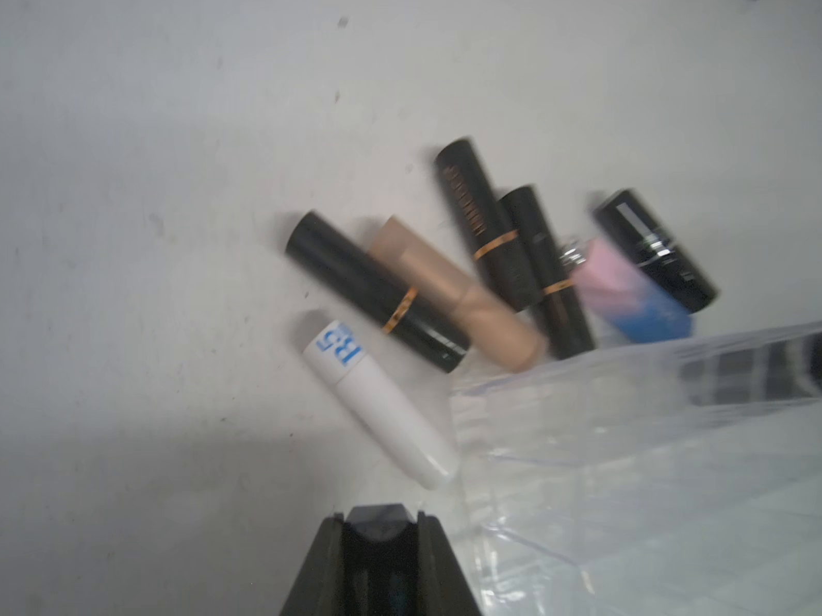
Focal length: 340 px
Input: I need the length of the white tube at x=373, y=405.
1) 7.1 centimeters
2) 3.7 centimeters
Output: 1
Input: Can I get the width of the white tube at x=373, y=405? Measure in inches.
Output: 0.7 inches
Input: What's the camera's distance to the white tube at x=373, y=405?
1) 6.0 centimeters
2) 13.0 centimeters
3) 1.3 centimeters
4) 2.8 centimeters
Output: 2
